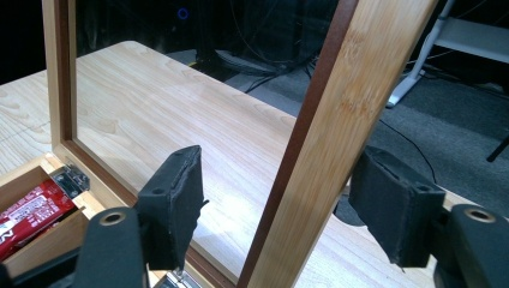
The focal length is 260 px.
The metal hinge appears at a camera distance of 8 inches.
